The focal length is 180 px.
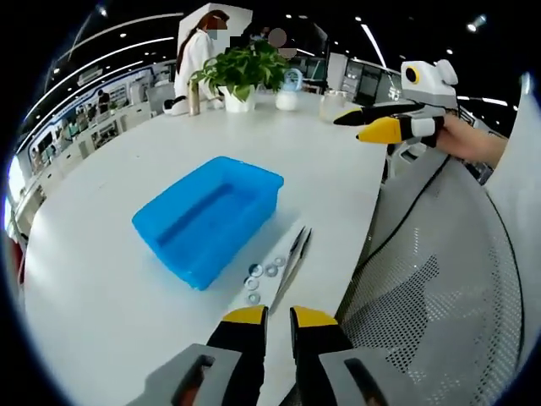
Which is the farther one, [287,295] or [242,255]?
[242,255]

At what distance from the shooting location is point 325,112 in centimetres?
55.9

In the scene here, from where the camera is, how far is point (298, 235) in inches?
8.94

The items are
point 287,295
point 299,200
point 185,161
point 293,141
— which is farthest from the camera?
point 293,141

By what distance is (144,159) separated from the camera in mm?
361

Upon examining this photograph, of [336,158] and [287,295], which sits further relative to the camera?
[336,158]

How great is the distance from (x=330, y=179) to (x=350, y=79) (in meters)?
5.556

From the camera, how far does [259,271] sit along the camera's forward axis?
0.633 feet

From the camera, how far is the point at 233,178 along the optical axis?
0.270 m

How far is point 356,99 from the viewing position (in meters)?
4.095

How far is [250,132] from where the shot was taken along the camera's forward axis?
18.52 inches

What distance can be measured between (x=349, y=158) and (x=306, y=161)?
0.123m

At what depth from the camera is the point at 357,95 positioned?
3.974m

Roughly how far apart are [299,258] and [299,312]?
0.371 ft

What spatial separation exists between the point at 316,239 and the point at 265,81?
2.057 ft

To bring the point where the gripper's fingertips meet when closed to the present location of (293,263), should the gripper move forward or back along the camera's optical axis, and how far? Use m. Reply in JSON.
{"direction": "forward", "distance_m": 0.088}

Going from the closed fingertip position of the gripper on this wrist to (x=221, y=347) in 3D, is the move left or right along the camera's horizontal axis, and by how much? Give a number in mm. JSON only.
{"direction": "left", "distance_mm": 29}

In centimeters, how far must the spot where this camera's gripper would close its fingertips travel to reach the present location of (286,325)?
6.1

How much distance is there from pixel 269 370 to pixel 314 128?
0.616 m

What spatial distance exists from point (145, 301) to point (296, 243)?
0.665 feet

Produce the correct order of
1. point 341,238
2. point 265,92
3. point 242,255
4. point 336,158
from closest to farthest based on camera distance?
1. point 242,255
2. point 341,238
3. point 336,158
4. point 265,92

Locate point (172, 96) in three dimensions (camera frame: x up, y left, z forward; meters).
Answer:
(1.603, 1.412, 1.562)

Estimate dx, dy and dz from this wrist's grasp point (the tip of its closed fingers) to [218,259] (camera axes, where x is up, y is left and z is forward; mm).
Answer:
(19, 66, 53)

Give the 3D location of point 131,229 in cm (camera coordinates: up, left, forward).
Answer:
(-1.6, 24.0, 21.1)

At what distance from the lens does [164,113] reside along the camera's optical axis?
741 millimetres

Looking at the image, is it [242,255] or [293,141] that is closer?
[242,255]

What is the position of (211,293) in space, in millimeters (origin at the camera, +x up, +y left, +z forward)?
(-80, 74, 169)
